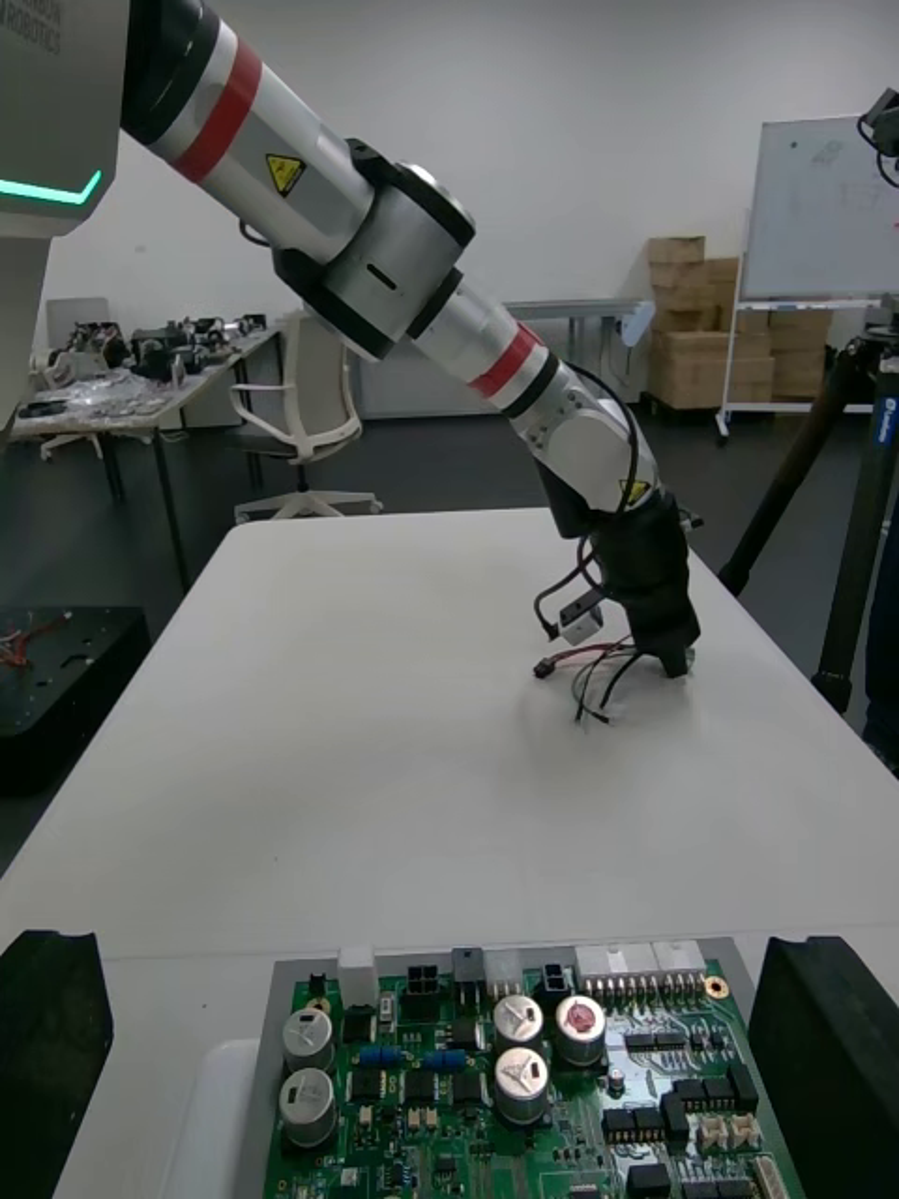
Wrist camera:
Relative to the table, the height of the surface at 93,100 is 468 mm.
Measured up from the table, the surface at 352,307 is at 370 mm.
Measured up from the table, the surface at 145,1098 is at 0 mm.
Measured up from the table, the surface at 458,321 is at 355 mm.
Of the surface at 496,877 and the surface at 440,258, the surface at 496,877 is lower.
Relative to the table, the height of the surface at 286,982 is 142 mm.
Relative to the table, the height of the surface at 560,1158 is 142 mm.
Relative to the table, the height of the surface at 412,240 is 414 mm.
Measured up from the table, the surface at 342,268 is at 397 mm.
